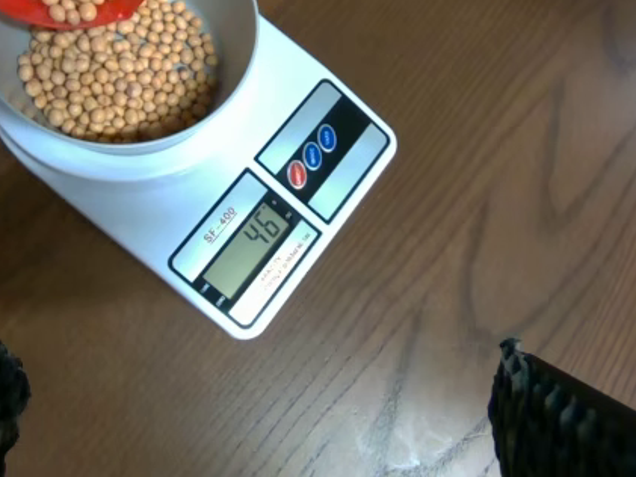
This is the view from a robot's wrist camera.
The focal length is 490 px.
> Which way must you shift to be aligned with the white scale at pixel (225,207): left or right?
left
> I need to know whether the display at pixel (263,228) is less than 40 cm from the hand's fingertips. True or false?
True
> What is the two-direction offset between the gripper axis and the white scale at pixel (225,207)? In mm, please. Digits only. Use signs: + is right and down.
-19, 44
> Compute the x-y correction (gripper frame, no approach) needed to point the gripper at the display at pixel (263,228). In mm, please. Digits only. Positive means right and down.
1, 56
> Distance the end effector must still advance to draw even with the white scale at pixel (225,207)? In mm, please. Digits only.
164
